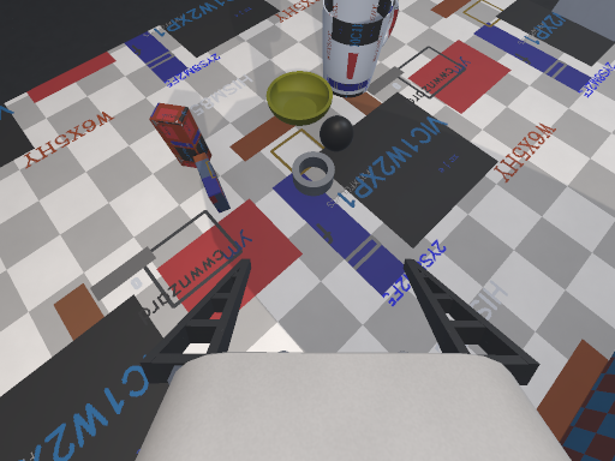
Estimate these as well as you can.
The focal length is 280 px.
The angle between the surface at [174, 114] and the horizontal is 1°.
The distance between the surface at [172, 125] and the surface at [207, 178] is 2.2 inches.
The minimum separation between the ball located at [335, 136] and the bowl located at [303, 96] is 0.5 inches.
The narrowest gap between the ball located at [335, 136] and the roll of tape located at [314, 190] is 0.5 inches.
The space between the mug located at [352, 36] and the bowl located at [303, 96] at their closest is 0.3 inches.
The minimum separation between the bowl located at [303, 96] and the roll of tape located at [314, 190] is 1.7 inches.
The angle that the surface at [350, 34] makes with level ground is 89°.
